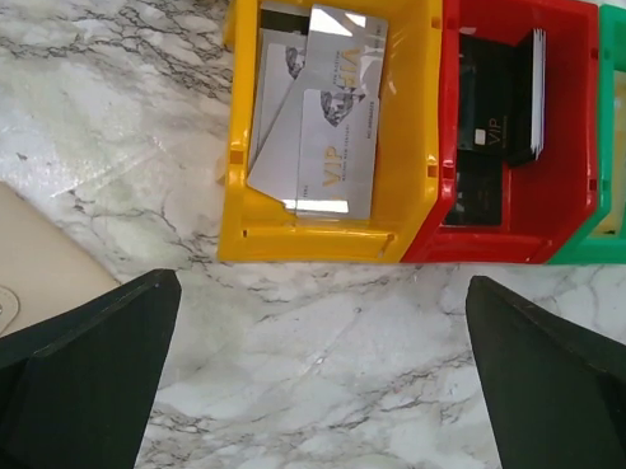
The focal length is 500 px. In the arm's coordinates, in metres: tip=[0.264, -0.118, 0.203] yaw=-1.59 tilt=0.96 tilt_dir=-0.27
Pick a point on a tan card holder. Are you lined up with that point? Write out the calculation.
Tan card holder: pixel (5, 270)
Spot straight below the gripper: (229, 265)
Offset right in the image ≈ -0.126 m
Offset up in the image ≈ 0.000 m
Image right, in the arm's axes = (cos(yaw), sin(yaw)) = (cos(-1.59), sin(-1.59)) = (-0.019, -1.000)
Image up, in the arm's axes = (-sin(yaw), cos(yaw)) = (1.000, -0.019)
Move = offset right × image right + offset up × image up = -0.126 × (-0.019, -1.000) + 0.000 × (1.000, -0.019) = (0.002, 0.126) m
New position = tip + move = (0.264, -0.118) + (0.002, 0.126) = (0.266, 0.008) m
Distance to move = √(0.002² + 0.126²) = 0.126 m
Lined up (within 0.02 m)? 0.126 ≥ 0.02, so no
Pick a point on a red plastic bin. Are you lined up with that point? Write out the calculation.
Red plastic bin: pixel (551, 193)
Spot straight below the gripper: (229, 265)
Offset right in the image ≈ 0.221 m
Offset up in the image ≈ 0.051 m
Image right, in the arm's axes = (cos(yaw), sin(yaw)) = (cos(-1.59), sin(-1.59)) = (-0.019, -1.000)
Image up, in the arm's axes = (-sin(yaw), cos(yaw)) = (1.000, -0.019)
Move = offset right × image right + offset up × image up = 0.221 × (-0.019, -1.000) + 0.051 × (1.000, -0.019) = (0.047, -0.222) m
New position = tip + move = (0.264, -0.118) + (0.047, -0.222) = (0.311, -0.340) m
Distance to move = √(0.047² + (-0.222)²) = 0.227 m
Lined up (within 0.02 m)? 0.227 ≥ 0.02, so no
